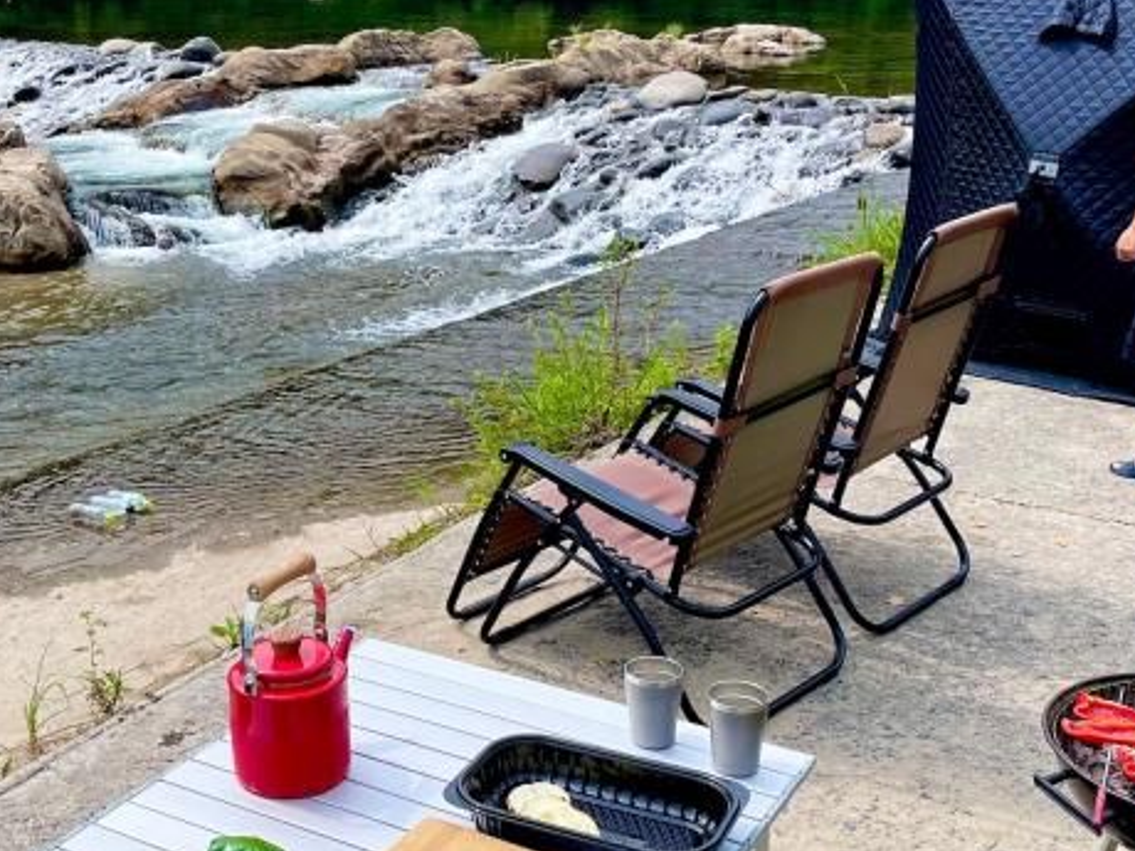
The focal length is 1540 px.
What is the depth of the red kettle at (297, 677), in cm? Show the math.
Edge pixels: (300, 554), (297, 800)
True size ≈ 38.6 cm
Size in pixels = √((300 − 297)² + (800 − 554)²) = 246 px
Depth = focal length × true size / size in pixels = 1540 × 38.6 / 246 = 241.6 cm
